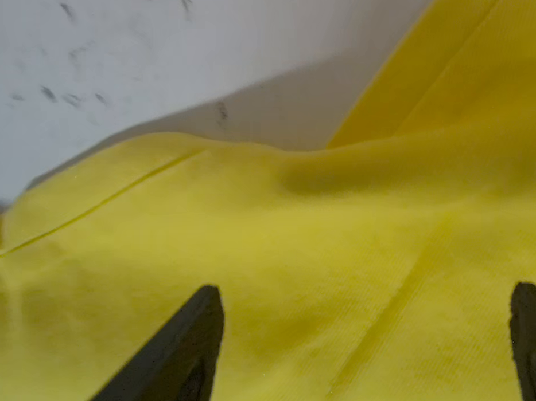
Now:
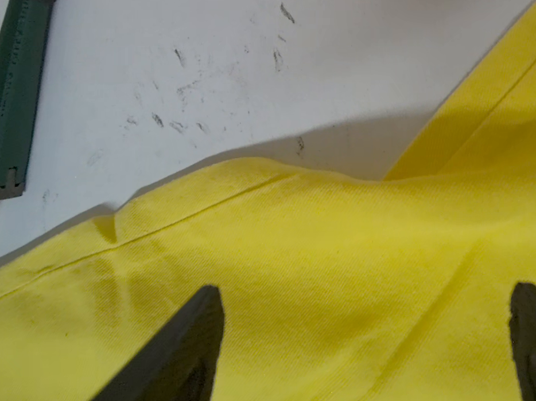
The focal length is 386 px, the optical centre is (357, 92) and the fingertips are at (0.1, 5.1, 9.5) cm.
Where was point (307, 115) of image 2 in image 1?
[227, 74]
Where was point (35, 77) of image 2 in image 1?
out of view
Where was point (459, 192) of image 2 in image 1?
[418, 158]
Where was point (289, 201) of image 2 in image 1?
[198, 184]
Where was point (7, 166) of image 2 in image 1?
out of view
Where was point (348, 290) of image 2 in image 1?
[287, 288]
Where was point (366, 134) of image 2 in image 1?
[300, 93]
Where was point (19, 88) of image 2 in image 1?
out of view
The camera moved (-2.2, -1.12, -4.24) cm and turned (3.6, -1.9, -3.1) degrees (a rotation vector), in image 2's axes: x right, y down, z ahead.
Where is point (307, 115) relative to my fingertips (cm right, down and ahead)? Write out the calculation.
Match in image 1: (227, 74)
Lens distortion: small
With the camera's turn undone = (227, 74) rotated by (-3.6, 1.9, 3.1) degrees = (242, 92)
Parallax in x = 242 - 307 = -65 px
Pixels from centre = 242 - 357 = -115 px
Depth = (focal length * move right - pixels from centre * move ahead) / parallax = (386 * (-2.2) - (-115) * (-4.24)) / (-65) = (-849.2 - 487.6) / (-65) = -1336.8 / (-65) = 20.6 cm
Right of the camera = (x - centre x) * depth / focal length = (307 - 357) * 20.6 / 386 = -2.7 cm
Down from the camera = (y - centre y) * depth / focal length = (115 - 92) * 20.6 / 386 = 1.2 cm
From the fingertips = (right, down, depth) - fingertips = (-2.7, 1.2, 20.6) - (0.1, 5.1, 9.5) = (-2.8, -3.9, 11.1) cm
Would the fingertips close on that exact spot? no
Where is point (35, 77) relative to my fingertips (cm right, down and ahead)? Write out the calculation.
Match in image 1: out of view, so can't triangulate
Depth by eye ~ 24.4 cm
Right of the camera = (x - centre x) * depth / focal length = (35 - 357) * 24.4 / 386 = -20.4 cm
Down from the camera = (y - centre y) * depth / focal length = (77 - 92) * 24.4 / 386 = -0.9 cm
From the fingertips = (right, down, depth) - fingertips = (-20.4, -0.9, 24.4) - (0.1, 5.1, 9.5) = (-20.5, -6.0, 14.9) cm
Would the fingertips close on that exact spot? no
